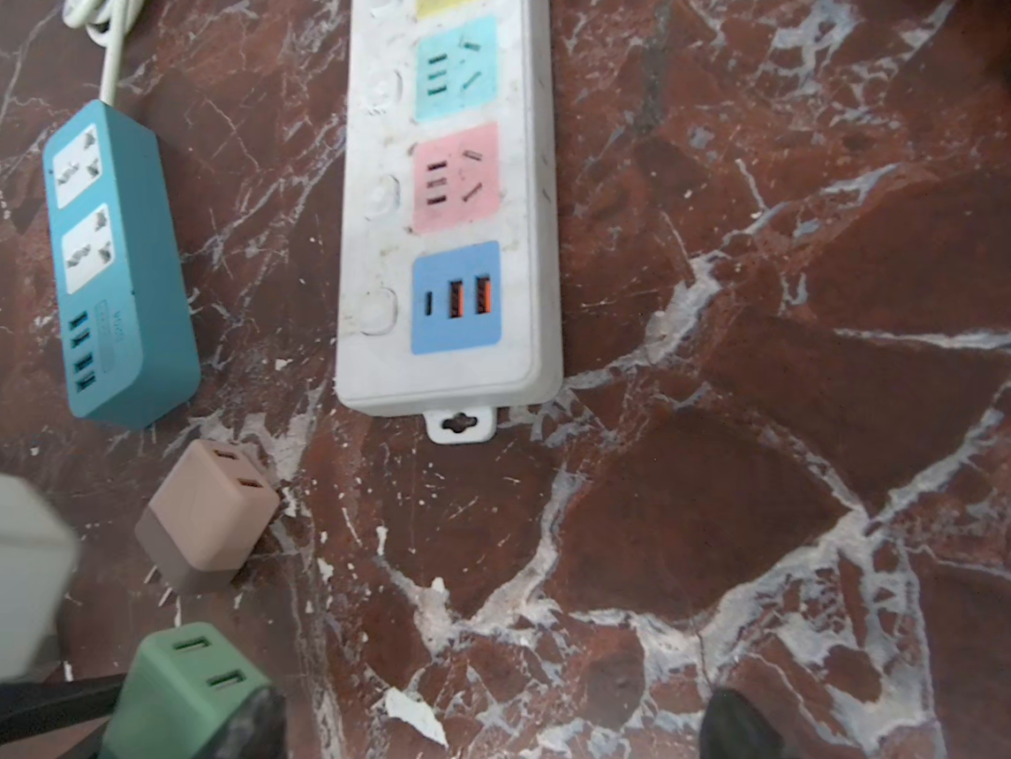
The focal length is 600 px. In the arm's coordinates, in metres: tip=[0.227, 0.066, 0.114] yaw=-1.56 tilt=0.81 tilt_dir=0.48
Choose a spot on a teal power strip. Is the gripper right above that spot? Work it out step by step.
Teal power strip: pixel (121, 271)
Where the gripper would land: (624, 620)
Offset right in the picture ≈ -0.218 m
Offset up in the picture ≈ 0.135 m
Picture right, in the arm's axes = (cos(yaw), sin(yaw)) = (cos(-1.56), sin(-1.56)) = (0.011, -1.000)
Picture up, in the arm's axes = (-sin(yaw), cos(yaw)) = (1.000, 0.011)
Move = offset right * picture right + offset up * picture up = -0.218 * (0.011, -1.000) + 0.135 * (1.000, 0.011) = (0.133, 0.219) m
Goal = tip + move = (0.227, 0.066) + (0.133, 0.219) = (0.360, 0.285) m
Length of the move = sqrt(0.133^2 + 0.219^2) = 0.256 m
Lined up (within 0.02 m)? 0.256 >= 0.02, so no
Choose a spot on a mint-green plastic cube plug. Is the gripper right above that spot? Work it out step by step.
Mint-green plastic cube plug: pixel (174, 702)
Where the gripper would land: (624, 620)
Offset right in the picture ≈ -0.115 m
Offset up in the picture ≈ -0.019 m
Picture right, in the arm's axes = (cos(yaw), sin(yaw)) = (cos(-1.56), sin(-1.56)) = (0.011, -1.000)
Picture up, in the arm's axes = (-sin(yaw), cos(yaw)) = (1.000, 0.011)
Move = offset right * picture right + offset up * picture up = -0.115 * (0.011, -1.000) + (-0.019) * (1.000, 0.011) = (-0.020, 0.115) m
Goal = tip + move = (0.227, 0.066) + (-0.020, 0.115) = (0.207, 0.181) m
Length of the move = sqrt((-0.020)^2 + 0.115^2) = 0.117 m
Lined up (within 0.02 m)? 0.117 >= 0.02, so no
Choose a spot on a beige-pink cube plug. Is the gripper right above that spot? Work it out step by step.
Beige-pink cube plug: pixel (207, 519)
Where the gripper would land: (624, 620)
Offset right in the picture ≈ -0.156 m
Offset up in the picture ≈ 0.030 m
Picture right, in the arm's axes = (cos(yaw), sin(yaw)) = (cos(-1.56), sin(-1.56)) = (0.011, -1.000)
Picture up, in the arm's axes = (-sin(yaw), cos(yaw)) = (1.000, 0.011)
Move = offset right * picture right + offset up * picture up = -0.156 * (0.011, -1.000) + 0.030 * (1.000, 0.011) = (0.028, 0.156) m
Goal = tip + move = (0.227, 0.066) + (0.028, 0.156) = (0.255, 0.222) m
Length of the move = sqrt(0.028^2 + 0.156^2) = 0.158 m
Lined up (within 0.02 m)? 0.158 >= 0.02, so no
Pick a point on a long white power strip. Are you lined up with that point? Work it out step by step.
Long white power strip: pixel (449, 116)
Where the gripper would land: (624, 620)
Offset right in the picture ≈ -0.047 m
Offset up in the picture ≈ 0.164 m
Picture right, in the arm's axes = (cos(yaw), sin(yaw)) = (cos(-1.56), sin(-1.56)) = (0.011, -1.000)
Picture up, in the arm's axes = (-sin(yaw), cos(yaw)) = (1.000, 0.011)
Move = offset right * picture right + offset up * picture up = -0.047 * (0.011, -1.000) + 0.164 * (1.000, 0.011) = (0.163, 0.049) m
Goal = tip + move = (0.227, 0.066) + (0.163, 0.049) = (0.390, 0.115) m
Length of the move = sqrt(0.163^2 + 0.049^2) = 0.170 m
Lined up (within 0.02 m)? 0.170 >= 0.02, so no
